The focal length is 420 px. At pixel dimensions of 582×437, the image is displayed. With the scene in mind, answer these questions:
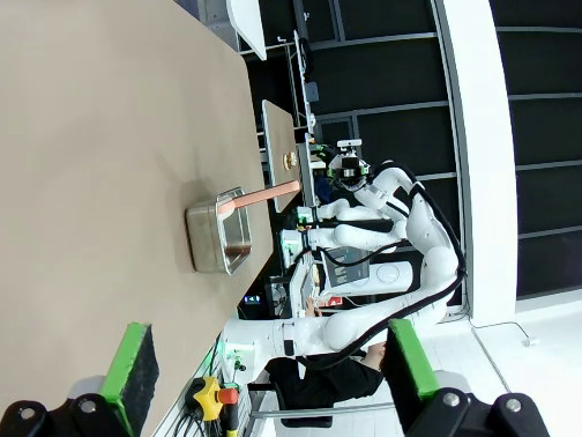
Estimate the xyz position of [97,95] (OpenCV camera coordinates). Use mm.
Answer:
(-205, -131, 400)

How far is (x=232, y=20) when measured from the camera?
112.7cm

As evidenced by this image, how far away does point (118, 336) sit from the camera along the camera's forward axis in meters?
0.39

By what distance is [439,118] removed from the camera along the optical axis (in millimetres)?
3773

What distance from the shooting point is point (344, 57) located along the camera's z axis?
3764mm

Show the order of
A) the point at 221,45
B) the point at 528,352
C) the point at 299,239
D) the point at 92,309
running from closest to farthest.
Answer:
1. the point at 92,309
2. the point at 221,45
3. the point at 299,239
4. the point at 528,352

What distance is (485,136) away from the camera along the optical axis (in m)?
3.61

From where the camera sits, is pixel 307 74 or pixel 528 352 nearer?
pixel 528 352

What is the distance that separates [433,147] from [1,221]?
3.97 meters

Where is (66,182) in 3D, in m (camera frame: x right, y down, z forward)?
(-0.202, -0.033, 0.340)

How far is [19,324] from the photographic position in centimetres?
25.8

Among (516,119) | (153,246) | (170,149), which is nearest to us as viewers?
(153,246)

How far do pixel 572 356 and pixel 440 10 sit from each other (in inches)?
133.03

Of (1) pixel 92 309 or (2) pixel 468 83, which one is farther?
(2) pixel 468 83

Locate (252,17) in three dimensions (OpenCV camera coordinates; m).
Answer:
(-0.135, -0.739, 1.423)

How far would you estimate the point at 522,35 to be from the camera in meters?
3.39

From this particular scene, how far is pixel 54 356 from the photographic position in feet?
0.96

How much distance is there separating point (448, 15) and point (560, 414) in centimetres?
353.8

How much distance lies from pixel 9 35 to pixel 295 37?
352.1cm

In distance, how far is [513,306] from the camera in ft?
12.49

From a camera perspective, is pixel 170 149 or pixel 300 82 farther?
pixel 300 82

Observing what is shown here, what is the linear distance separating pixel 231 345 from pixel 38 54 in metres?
0.95

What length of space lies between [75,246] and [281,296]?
5.990ft
